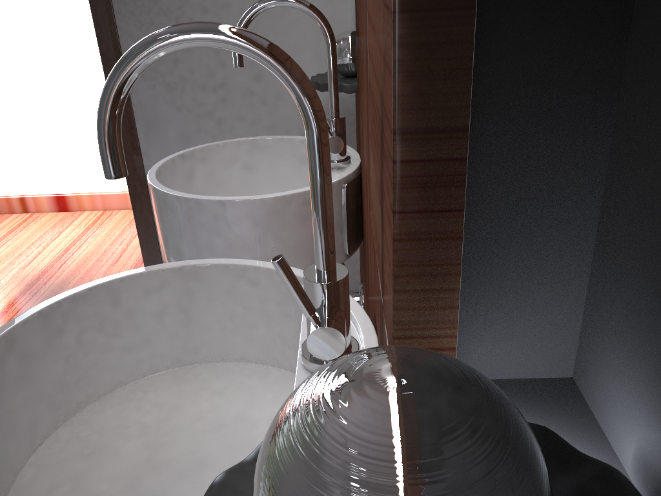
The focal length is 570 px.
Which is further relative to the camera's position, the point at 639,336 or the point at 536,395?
the point at 536,395

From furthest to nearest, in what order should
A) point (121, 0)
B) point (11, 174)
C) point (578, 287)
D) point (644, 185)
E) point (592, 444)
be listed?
1. point (11, 174)
2. point (121, 0)
3. point (578, 287)
4. point (592, 444)
5. point (644, 185)

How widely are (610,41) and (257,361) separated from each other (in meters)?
0.62

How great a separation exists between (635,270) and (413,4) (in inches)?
6.7

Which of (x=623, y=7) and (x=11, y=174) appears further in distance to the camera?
(x=11, y=174)

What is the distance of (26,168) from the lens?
10.8ft

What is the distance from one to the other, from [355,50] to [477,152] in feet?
3.43

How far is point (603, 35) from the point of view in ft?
0.92

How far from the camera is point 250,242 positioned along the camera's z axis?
3.21ft

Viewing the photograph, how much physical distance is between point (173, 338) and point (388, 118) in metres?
0.55

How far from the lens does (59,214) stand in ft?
11.0

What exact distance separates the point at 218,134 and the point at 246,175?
0.31 meters

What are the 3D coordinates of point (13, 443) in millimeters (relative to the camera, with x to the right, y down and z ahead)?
(-345, 212, 623)

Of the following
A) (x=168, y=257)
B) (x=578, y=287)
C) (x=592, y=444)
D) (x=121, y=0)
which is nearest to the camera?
(x=592, y=444)

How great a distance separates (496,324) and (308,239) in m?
0.67

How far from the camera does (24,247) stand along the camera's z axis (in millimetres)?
2946

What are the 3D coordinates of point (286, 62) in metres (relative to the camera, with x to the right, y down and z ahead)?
(-0.03, -0.14, 0.43)

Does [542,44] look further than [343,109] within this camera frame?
No

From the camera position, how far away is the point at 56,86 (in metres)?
3.10

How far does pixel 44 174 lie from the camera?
3313 mm

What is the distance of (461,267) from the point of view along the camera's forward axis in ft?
1.11

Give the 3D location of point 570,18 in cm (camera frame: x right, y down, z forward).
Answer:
(12, -11, 28)

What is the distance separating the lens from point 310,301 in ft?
1.57
